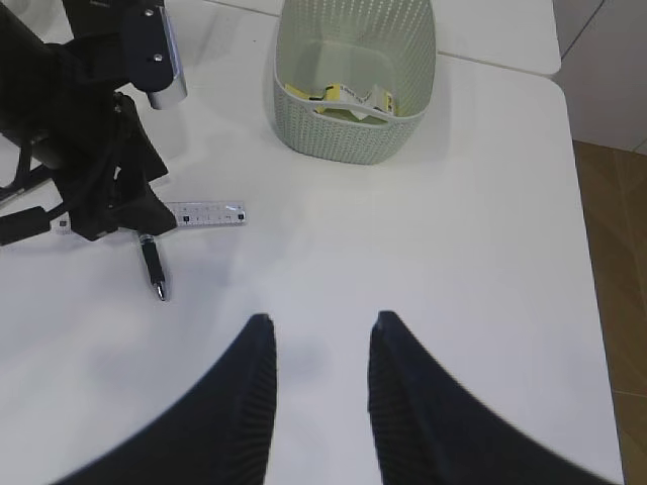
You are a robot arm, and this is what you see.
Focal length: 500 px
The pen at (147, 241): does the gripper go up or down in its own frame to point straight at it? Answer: Down
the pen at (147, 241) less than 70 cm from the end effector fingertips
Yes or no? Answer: Yes
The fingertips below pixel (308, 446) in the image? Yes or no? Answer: No
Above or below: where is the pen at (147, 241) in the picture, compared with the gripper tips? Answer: Above
